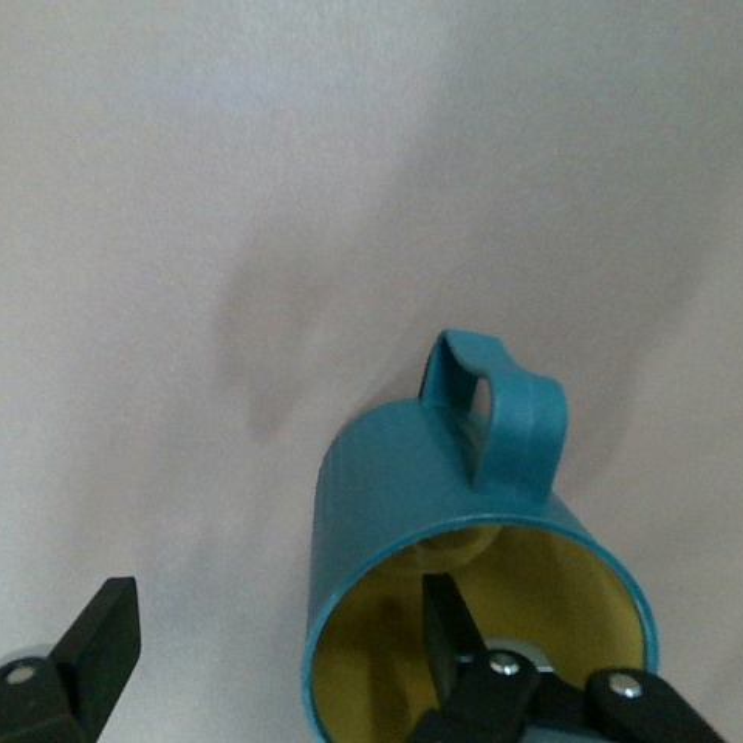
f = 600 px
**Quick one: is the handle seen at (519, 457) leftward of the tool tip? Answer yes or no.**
no

